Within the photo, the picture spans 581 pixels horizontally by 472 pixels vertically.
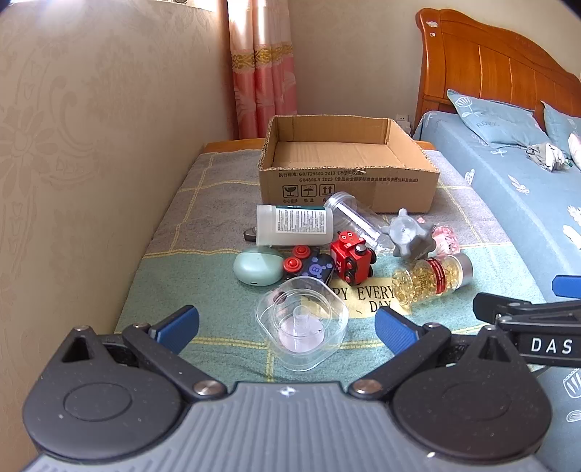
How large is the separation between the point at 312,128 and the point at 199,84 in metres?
0.294

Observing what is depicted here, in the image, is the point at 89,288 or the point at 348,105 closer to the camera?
the point at 89,288

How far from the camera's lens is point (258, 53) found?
2.188 feet

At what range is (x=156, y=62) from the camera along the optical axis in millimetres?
332

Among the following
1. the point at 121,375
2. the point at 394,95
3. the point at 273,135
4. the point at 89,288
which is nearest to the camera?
the point at 121,375

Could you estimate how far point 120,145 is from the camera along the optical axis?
0.283 meters

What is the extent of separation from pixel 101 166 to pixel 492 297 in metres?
0.381

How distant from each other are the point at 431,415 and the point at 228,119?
92.0cm

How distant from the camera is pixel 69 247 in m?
0.203

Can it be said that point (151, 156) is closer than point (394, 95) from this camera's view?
Yes

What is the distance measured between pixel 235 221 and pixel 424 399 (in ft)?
1.164

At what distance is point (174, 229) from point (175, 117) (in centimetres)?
23.1

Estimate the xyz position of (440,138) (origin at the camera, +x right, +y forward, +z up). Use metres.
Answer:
(0.723, 1.063, 0.498)

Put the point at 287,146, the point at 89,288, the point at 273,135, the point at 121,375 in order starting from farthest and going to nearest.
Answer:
the point at 287,146 > the point at 273,135 > the point at 89,288 > the point at 121,375

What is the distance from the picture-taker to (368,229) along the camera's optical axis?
1.007ft

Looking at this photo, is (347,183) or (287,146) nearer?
(347,183)

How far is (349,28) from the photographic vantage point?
1.073 metres

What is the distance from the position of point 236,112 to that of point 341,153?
1.914ft

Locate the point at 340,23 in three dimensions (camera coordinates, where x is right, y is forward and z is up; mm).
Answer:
(282, 1057, 1161)

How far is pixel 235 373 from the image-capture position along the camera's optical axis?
227 mm

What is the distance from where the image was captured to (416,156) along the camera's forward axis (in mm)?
399

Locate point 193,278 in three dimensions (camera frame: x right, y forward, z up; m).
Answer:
(-0.114, 0.314, -0.042)

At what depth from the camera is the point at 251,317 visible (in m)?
0.272
